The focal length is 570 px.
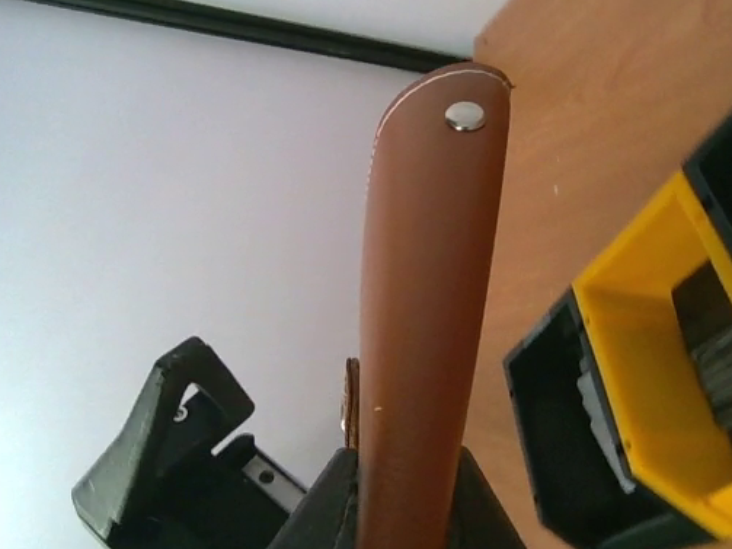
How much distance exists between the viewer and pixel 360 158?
0.851m

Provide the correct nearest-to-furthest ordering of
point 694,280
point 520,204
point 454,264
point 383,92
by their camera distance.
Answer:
point 454,264
point 694,280
point 520,204
point 383,92

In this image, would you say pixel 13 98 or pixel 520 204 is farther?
pixel 13 98

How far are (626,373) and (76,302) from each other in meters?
0.654

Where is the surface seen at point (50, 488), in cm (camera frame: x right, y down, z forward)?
(-38.4, 26.1, 70.8)

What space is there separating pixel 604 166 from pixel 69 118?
661mm

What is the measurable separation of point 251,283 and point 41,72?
0.381 meters

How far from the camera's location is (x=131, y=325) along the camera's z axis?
2.462ft

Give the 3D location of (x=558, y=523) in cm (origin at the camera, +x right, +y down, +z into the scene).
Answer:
(14.6, 18.9, 42.1)

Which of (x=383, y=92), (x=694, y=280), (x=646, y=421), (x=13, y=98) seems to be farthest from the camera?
(x=383, y=92)

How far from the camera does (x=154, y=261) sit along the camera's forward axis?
76.6cm

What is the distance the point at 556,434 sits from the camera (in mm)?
463

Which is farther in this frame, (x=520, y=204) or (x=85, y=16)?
(x=85, y=16)

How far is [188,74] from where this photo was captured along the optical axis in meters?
0.801

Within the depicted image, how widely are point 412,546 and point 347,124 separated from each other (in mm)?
826

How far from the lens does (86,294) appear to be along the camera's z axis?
29.15 inches

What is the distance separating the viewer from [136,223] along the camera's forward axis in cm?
76.5

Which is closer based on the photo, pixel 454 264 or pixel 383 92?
pixel 454 264

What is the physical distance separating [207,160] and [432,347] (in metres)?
0.781

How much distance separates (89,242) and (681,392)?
2.271ft

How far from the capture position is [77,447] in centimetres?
72.0

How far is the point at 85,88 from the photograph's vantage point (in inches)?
30.13

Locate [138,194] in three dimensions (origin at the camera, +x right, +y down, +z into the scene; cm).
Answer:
(-30.0, -10.6, 77.0)
